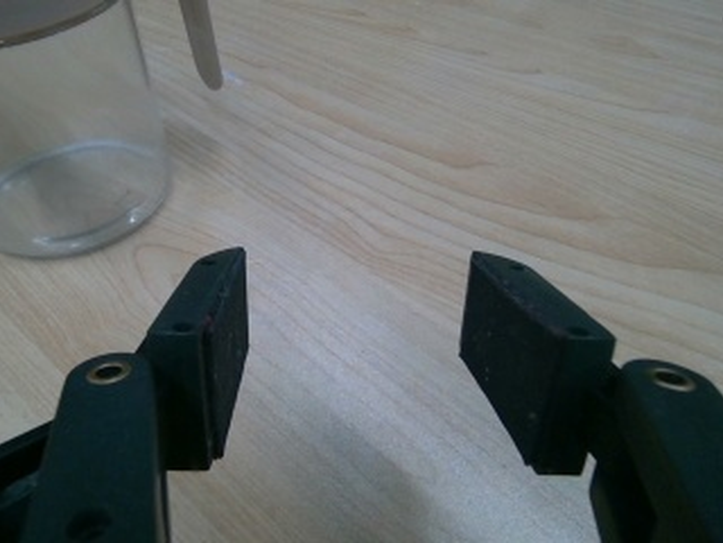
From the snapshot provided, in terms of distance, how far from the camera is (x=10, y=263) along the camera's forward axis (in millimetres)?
161

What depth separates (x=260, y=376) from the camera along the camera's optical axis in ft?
0.462

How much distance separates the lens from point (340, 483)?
0.124 m

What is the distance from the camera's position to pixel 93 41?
13.2 cm

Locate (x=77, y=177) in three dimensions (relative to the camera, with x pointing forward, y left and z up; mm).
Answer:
(149, 91, 30)

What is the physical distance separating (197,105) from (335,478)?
0.189 m

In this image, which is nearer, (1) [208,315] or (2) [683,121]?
(1) [208,315]

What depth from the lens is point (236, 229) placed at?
180 mm

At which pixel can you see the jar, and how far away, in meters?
(30,136), 0.132 meters

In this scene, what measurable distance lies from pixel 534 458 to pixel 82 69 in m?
0.147

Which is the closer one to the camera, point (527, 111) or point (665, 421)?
point (665, 421)

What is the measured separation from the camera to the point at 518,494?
0.126m

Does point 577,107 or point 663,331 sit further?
point 577,107

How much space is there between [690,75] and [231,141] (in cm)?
25.1

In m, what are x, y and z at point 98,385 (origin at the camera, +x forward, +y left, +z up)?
(0.062, 0.035, -0.015)

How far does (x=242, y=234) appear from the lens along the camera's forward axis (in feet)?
0.586

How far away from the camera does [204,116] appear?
229 millimetres

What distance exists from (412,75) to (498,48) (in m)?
0.065
